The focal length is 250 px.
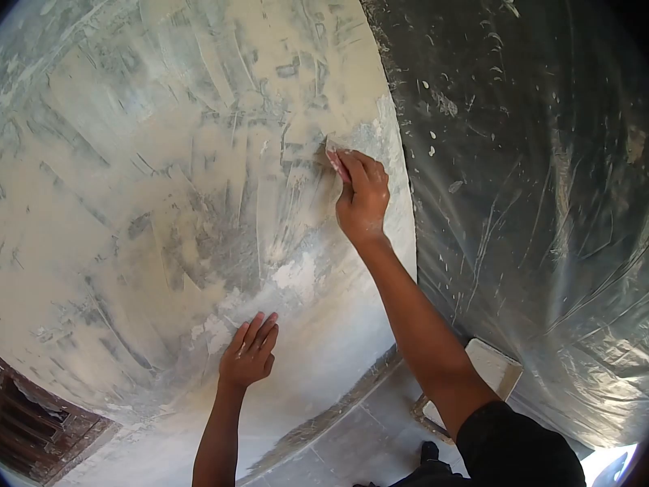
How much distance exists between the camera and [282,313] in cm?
47.6

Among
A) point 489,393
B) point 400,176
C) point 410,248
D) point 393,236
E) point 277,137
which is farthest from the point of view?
point 410,248

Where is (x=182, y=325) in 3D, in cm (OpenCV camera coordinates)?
(-22.9, 13.2, 34.0)

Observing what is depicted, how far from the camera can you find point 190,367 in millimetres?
379

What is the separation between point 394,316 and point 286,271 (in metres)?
0.203

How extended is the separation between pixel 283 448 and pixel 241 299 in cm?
104.5

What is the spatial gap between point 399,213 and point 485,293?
345mm

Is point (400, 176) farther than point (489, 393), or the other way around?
point (400, 176)

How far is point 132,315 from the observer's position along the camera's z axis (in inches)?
10.74

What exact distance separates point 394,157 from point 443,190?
12.9cm

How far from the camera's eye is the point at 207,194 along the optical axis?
29.5 cm

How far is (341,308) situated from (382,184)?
35.3 cm

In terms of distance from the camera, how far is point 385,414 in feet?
3.684

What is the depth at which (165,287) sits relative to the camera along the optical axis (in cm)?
30.0

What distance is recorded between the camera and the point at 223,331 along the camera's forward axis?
399mm

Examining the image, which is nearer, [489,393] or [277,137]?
[489,393]

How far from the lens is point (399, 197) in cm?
56.2

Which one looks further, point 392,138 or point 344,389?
point 344,389

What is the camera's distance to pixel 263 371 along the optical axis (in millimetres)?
439

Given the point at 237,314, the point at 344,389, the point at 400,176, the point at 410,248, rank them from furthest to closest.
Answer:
the point at 344,389 > the point at 410,248 > the point at 400,176 > the point at 237,314

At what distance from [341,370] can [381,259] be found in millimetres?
637

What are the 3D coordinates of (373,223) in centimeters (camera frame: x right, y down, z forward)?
(7.0, -2.9, 34.9)

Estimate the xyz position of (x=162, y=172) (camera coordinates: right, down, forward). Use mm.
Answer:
(-192, -87, 245)
